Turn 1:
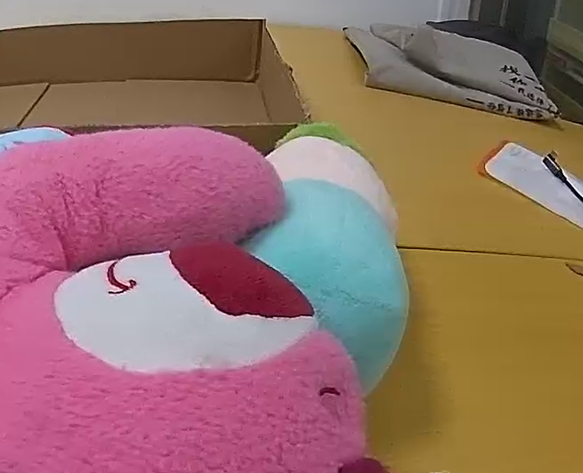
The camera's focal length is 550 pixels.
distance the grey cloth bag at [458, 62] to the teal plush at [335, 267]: 68.1 cm
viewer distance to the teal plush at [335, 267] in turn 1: 21.2 cm
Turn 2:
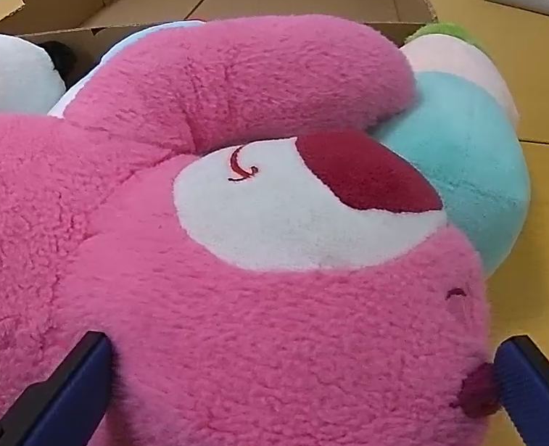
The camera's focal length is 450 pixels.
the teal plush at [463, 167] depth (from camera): 15.9 cm
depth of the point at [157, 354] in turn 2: 10.3 cm
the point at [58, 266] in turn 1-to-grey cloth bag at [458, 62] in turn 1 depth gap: 61.9 cm
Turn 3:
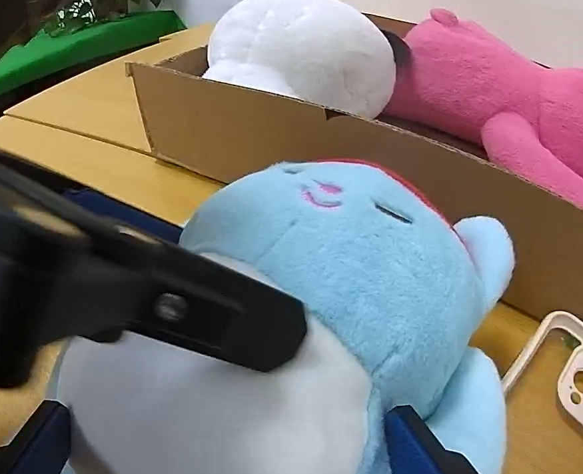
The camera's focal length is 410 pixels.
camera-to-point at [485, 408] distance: 11.5 cm
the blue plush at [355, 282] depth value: 11.3 cm
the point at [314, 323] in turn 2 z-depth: 9.9 cm
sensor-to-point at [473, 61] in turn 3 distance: 32.8 cm
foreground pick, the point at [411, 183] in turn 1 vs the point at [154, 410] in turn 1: The point at [154, 410] in turn 1
